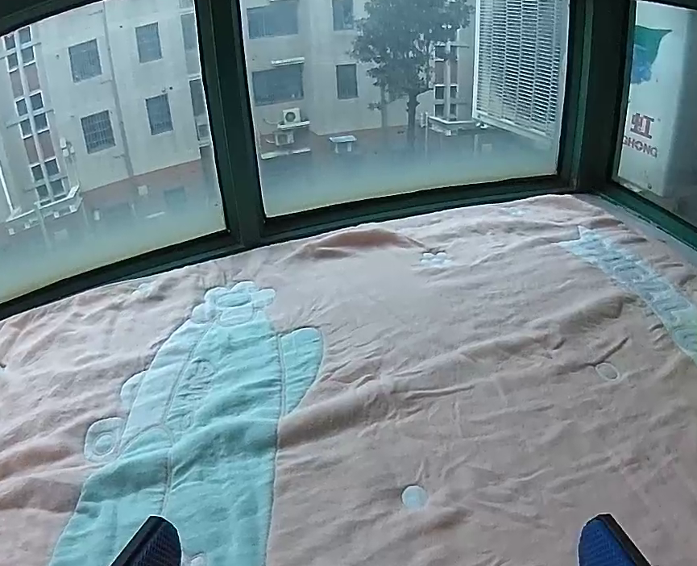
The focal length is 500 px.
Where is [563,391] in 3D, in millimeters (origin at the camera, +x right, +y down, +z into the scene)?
(192, 91, 404)

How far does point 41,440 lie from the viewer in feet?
1.294

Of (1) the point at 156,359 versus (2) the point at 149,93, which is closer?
(1) the point at 156,359

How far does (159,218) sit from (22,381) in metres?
0.304

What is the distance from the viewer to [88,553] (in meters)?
0.290

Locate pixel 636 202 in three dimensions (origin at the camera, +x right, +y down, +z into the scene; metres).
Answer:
(0.521, -0.170, 0.797)

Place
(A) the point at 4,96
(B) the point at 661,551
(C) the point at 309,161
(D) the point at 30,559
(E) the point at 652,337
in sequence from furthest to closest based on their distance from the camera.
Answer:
(C) the point at 309,161, (A) the point at 4,96, (E) the point at 652,337, (D) the point at 30,559, (B) the point at 661,551

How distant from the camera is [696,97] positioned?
0.842m

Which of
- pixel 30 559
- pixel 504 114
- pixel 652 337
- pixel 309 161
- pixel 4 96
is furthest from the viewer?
pixel 504 114

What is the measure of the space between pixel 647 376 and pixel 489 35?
595 mm

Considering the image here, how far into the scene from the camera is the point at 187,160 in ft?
2.173

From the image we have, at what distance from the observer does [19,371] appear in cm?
49.8

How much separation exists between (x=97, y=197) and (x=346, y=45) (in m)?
0.408

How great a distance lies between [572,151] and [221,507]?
84.2 cm

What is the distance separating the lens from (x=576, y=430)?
36.2cm

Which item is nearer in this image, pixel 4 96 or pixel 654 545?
pixel 654 545

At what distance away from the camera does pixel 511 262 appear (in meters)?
0.619

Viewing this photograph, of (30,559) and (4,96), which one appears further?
(4,96)

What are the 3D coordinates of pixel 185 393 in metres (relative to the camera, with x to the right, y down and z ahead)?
(-0.155, 0.100, 0.444)

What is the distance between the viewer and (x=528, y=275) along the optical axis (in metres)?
0.585

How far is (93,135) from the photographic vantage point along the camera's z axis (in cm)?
60.2

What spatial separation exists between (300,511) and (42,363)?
0.389m

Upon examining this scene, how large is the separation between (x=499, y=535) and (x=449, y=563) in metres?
0.041
